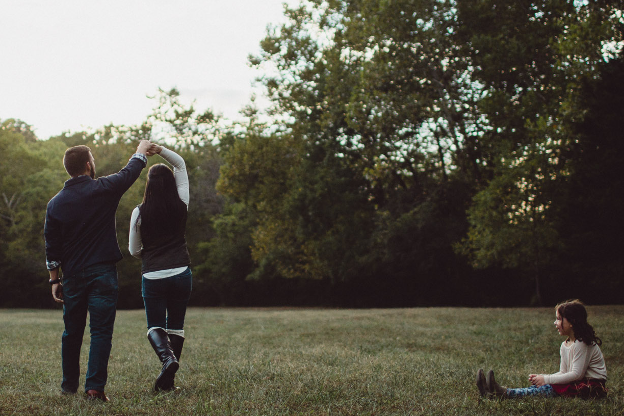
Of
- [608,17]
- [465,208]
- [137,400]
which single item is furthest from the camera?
[465,208]

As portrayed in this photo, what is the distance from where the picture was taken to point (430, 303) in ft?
127

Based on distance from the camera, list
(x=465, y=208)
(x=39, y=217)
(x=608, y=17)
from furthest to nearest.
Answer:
(x=39, y=217)
(x=465, y=208)
(x=608, y=17)

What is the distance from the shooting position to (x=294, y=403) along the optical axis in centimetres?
574

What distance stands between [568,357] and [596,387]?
33 cm

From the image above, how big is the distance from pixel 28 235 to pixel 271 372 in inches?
1631

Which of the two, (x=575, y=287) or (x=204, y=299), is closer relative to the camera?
(x=575, y=287)

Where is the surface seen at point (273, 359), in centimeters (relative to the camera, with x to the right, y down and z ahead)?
(-56, 209, 923)

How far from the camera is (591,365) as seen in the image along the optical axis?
6.43 meters

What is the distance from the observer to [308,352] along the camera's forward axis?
10378 mm

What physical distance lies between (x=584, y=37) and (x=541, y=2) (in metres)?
5.79

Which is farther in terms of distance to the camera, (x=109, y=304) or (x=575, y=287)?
(x=575, y=287)

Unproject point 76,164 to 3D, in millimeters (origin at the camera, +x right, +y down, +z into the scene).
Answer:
(-2213, -408, 5963)

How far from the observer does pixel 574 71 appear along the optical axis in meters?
26.0

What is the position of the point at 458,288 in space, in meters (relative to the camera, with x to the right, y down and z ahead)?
(7.78, 4.37, 37.67)

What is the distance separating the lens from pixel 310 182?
124ft

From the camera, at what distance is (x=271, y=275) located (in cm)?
4334

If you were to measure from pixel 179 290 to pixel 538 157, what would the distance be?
71.6 ft

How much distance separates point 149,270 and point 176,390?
45.7 inches

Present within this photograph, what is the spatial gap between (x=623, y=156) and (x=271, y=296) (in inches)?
1009

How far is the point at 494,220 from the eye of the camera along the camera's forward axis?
27.5 meters

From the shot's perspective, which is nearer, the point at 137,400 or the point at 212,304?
the point at 137,400

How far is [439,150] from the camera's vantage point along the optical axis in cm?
3454
